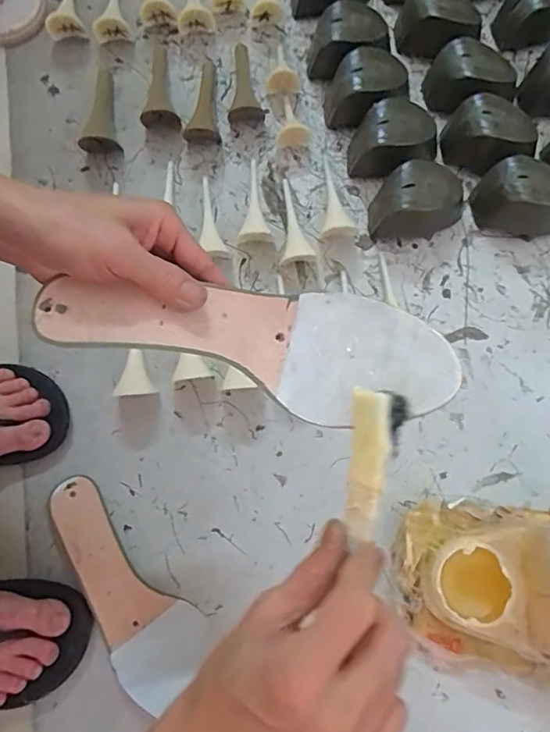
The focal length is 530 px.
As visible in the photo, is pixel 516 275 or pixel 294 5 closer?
pixel 516 275

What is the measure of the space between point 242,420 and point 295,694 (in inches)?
13.88

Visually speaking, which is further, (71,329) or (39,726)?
(39,726)

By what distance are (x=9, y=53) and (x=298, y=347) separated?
672mm

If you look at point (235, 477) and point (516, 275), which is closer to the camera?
point (235, 477)

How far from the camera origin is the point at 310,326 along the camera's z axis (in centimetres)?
34.8

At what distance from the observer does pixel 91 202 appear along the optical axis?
0.316 metres

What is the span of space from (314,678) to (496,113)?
618 mm

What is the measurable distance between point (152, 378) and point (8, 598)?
24.7 centimetres

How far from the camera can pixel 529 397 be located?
0.571 metres

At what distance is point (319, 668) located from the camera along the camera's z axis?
0.226 m

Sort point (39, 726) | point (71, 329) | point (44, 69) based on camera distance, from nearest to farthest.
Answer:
point (71, 329) → point (39, 726) → point (44, 69)

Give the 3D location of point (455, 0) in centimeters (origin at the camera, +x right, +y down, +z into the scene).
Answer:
(22.9, -46.5, 67.3)

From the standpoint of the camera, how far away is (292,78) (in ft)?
2.259

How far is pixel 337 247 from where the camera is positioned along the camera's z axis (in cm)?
63.0

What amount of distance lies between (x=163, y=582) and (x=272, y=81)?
61.9 cm

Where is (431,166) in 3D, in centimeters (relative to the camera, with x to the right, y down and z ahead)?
(17.5, -22.3, 59.2)

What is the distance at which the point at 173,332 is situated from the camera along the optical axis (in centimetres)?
32.7

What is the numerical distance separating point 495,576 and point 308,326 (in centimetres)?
31.0

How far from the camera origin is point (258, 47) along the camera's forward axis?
71.5 cm

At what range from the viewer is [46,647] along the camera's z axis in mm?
480

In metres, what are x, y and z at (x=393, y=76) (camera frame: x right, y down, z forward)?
(0.144, -0.353, 0.645)

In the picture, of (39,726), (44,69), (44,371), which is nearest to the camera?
(39,726)
